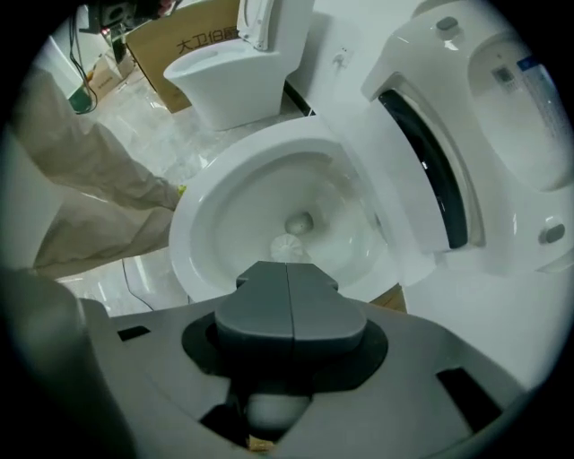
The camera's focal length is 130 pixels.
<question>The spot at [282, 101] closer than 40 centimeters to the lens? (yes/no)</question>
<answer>No</answer>
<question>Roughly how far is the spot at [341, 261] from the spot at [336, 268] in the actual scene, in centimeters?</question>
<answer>Estimated: 2.3 centimeters.</answer>
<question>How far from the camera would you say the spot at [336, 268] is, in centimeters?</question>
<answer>The depth is 32.5 centimeters.</answer>
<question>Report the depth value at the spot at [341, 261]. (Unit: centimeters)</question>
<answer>Depth: 33.4 centimeters.</answer>
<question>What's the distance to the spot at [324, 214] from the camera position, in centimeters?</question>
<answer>I'd estimate 41.3 centimeters.</answer>
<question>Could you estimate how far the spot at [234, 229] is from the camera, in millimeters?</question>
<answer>Approximately 342 millimeters.</answer>
